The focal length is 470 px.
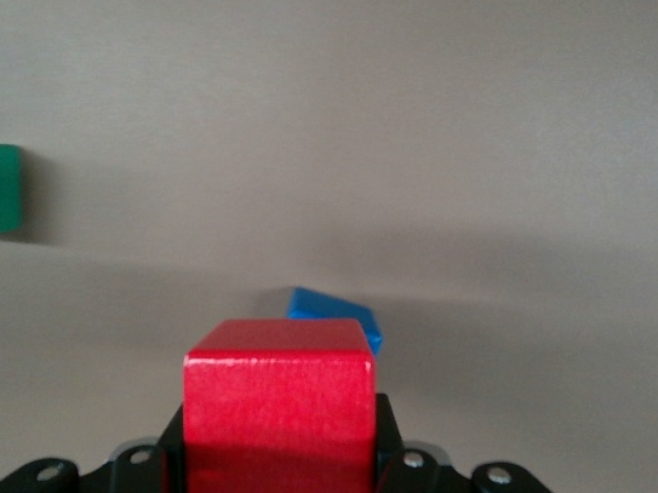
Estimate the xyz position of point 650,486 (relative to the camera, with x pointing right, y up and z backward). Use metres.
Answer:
(0.215, -0.161, -0.314)

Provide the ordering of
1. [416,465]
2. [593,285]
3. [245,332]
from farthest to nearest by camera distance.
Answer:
1. [593,285]
2. [245,332]
3. [416,465]

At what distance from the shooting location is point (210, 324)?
286mm

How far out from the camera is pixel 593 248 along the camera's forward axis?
283 mm

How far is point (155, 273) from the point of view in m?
0.280

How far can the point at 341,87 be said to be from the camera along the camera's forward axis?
0.863 feet

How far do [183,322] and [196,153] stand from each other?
0.103 metres

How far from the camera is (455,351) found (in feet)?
0.962

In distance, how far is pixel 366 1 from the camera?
25.5 cm

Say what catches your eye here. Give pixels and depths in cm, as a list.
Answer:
- block (278,422): 12.4 cm

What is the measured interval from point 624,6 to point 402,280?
19.5 centimetres

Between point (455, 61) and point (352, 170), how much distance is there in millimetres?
83

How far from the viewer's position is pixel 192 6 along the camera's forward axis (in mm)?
253

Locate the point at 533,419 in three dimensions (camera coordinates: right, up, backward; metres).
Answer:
(0.133, -0.112, -0.303)

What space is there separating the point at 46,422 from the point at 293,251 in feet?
0.640

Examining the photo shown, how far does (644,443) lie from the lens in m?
0.308

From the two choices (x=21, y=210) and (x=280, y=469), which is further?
(x=21, y=210)

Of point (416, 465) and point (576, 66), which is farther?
point (576, 66)
